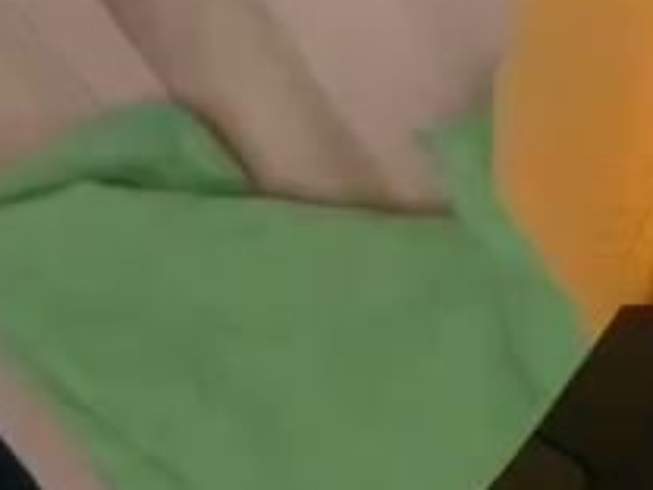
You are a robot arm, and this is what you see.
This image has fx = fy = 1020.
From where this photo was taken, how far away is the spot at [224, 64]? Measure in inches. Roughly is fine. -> 15 inches, roughly.
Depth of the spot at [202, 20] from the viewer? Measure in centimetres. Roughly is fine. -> 37 centimetres, roughly.
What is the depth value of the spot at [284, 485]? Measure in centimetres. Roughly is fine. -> It's roughly 38 centimetres from the lens.
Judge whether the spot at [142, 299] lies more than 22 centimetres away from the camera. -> Yes.
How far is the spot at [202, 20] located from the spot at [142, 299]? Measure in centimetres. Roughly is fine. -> roughly 10 centimetres
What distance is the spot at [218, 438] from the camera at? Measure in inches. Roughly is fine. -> Looks like 15 inches.
